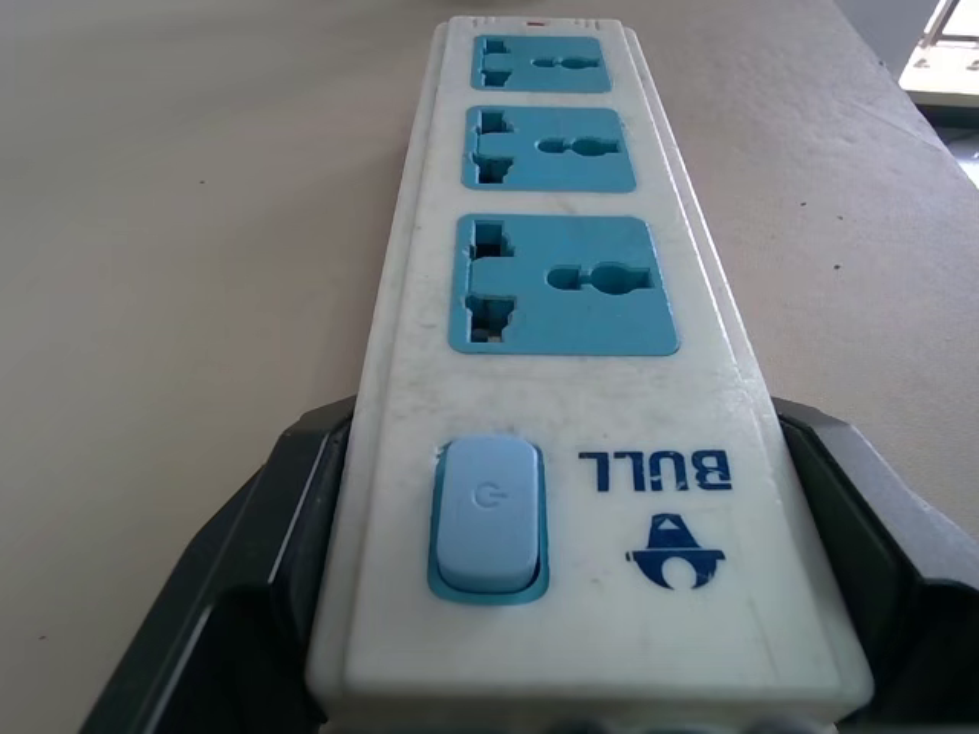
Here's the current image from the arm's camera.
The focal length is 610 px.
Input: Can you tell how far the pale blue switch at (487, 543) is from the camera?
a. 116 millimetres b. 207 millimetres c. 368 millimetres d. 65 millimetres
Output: d
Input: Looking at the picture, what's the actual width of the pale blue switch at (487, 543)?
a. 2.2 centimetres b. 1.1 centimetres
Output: b
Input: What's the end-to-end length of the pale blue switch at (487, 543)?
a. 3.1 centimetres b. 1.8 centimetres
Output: b
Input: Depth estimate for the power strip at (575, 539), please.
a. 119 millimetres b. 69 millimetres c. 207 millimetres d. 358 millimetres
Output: b
